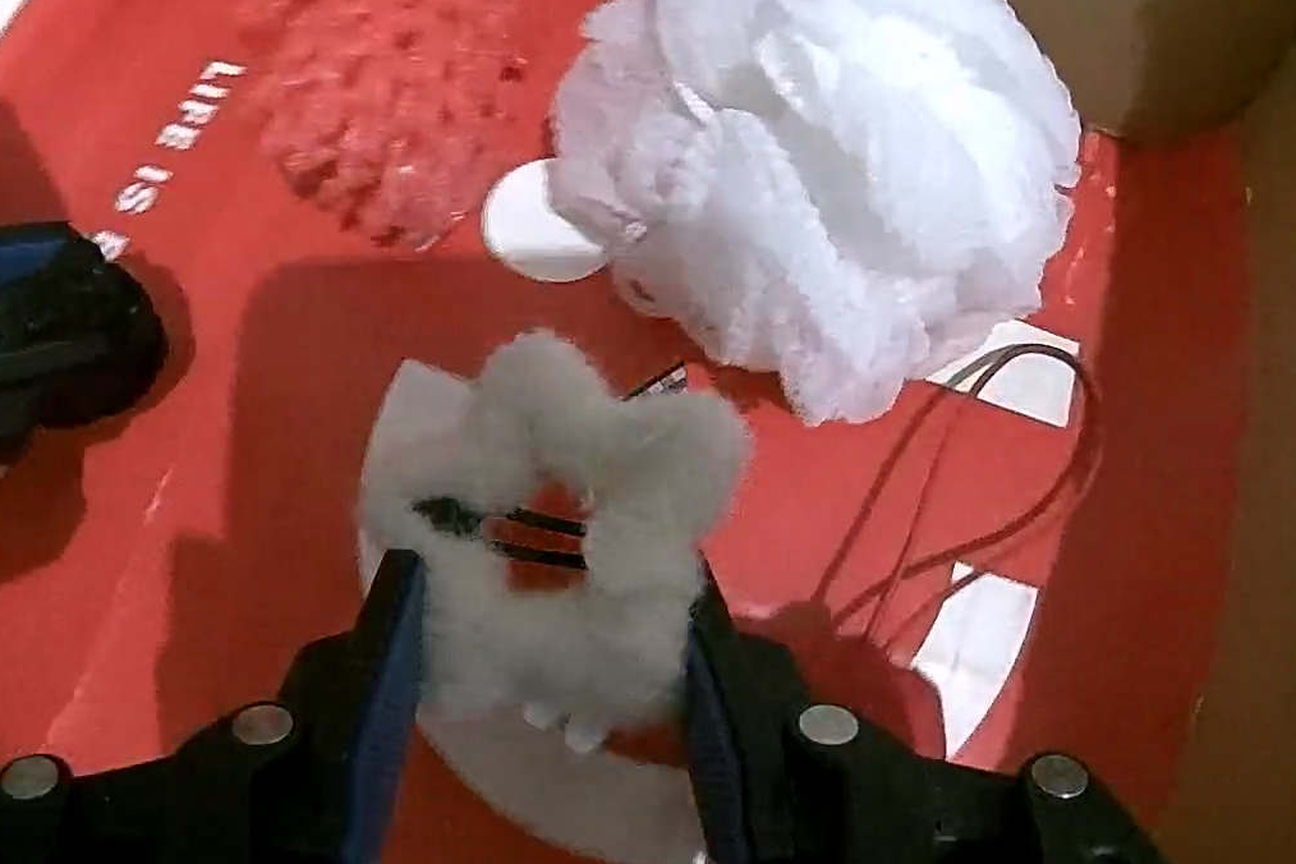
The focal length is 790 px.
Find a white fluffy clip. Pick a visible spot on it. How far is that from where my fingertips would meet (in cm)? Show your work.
Where the fingertips would meet: pixel (545, 591), depth: about 12.9 cm
White fluffy clip: pixel (597, 651), depth: about 10.0 cm
Forward = object depth - fingertip depth = 10.0 - 12.9 = -2.9 cm
Right of the fingertips: about 0.7 cm
Down from the fingertips: about 0.0 cm
Total distance = sqrt(forward^2 + right^2 + down^2) = sqrt((-2.9)^2 + 0.7^2 + 0.0^2) = 3.0 cm
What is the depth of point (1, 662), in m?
0.151
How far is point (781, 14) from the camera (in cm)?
10.7
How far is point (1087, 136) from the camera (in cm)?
15.6
